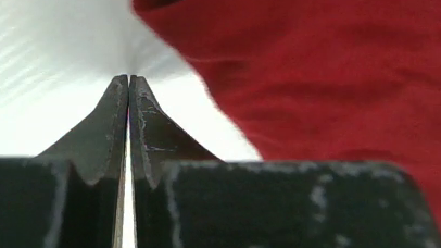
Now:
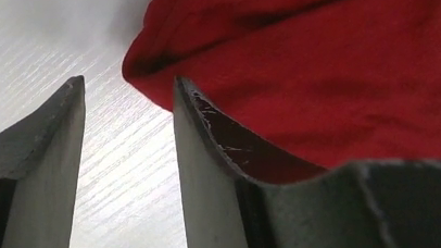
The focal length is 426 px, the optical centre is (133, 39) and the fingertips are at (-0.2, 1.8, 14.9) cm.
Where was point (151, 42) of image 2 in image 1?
out of view
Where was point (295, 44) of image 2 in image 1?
out of view
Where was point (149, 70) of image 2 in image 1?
[157, 0]
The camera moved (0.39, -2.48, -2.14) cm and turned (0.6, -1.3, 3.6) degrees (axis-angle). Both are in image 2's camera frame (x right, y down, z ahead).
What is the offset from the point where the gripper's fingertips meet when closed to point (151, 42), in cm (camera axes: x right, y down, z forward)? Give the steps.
Match in image 1: out of view, so can't triangulate
Depth by eye ≈ 16.2 cm
Right of the camera = (x − centre x) × depth / focal length = (151 − 133) × 16.2 / 426 = 0.7 cm
Down from the camera = (y − centre y) × depth / focal length = (42 − 39) × 16.2 / 426 = 0.1 cm
From the fingertips = (right, down, depth) − fingertips = (0.7, 0.1, 16.2) − (-0.2, 1.8, 14.9) = (0.9, -1.7, 1.3) cm
Between the fingers? no
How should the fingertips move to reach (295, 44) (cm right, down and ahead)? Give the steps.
Match in image 1: out of view, so can't triangulate
Depth by eye ≈ 16.2 cm
Right of the camera = (x − centre x) × depth / focal length = (295 − 133) × 16.2 / 426 = 6.2 cm
Down from the camera = (y − centre y) × depth / focal length = (44 − 39) × 16.2 / 426 = 0.2 cm
From the fingertips = (right, down, depth) − fingertips = (6.2, 0.2, 16.2) − (-0.2, 1.8, 14.9) = (6.4, -1.6, 1.3) cm
Between the fingers? no
